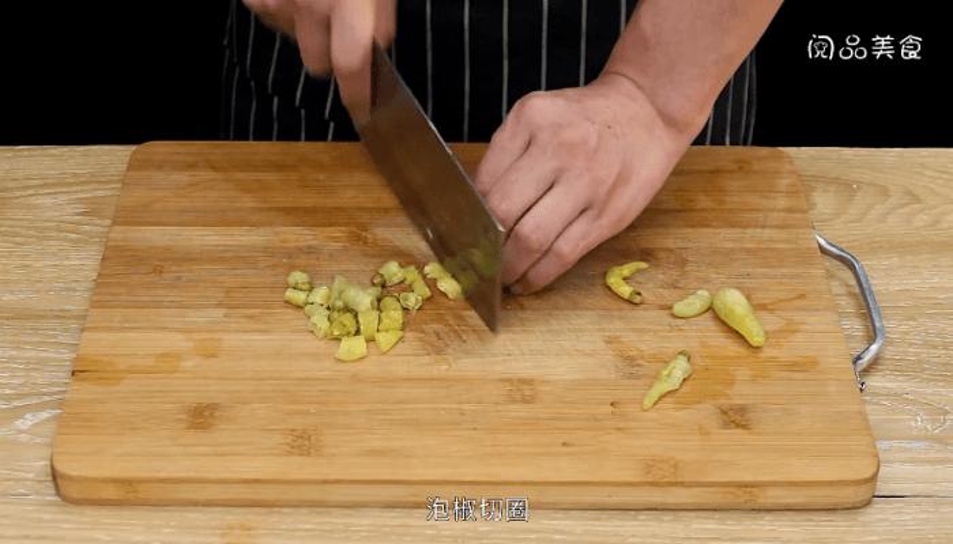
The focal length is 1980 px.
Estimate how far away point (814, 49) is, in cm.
148.3
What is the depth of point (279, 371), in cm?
95.9
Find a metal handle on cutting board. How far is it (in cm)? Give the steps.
Position in the image: (867, 302)
Edge pixels: (821, 234), (866, 386)
Apparent size = sqrt((866 - 821)^2 + (386 - 234)^2) = 159 px
True size ≈ 8.2 cm
Depth = focal length * true size / apparent size = 1980 * 8.2 / 159 = 102.1 cm
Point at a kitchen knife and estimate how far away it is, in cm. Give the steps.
Position in the image: (434, 188)
Edge pixels: (375, 44), (497, 324)
Apparent size = sqrt((497 - 375)^2 + (324 - 44)^2) = 305 px
True size ≈ 15.7 cm
Depth = focal length * true size / apparent size = 1980 * 15.7 / 305 = 101.9 cm
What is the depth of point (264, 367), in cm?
96.1
